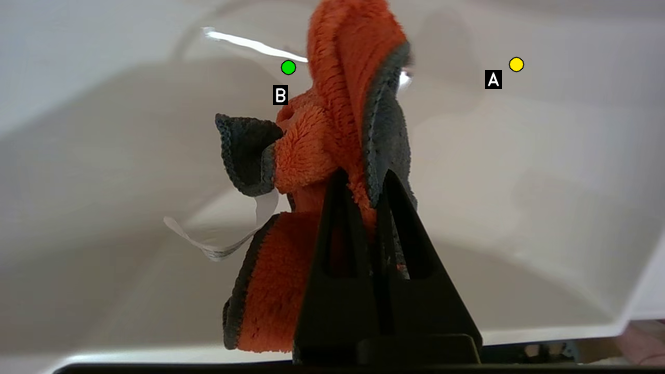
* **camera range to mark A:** 35.4 centimetres.
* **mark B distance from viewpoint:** 29.5 centimetres.
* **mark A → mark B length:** 24.1 centimetres.
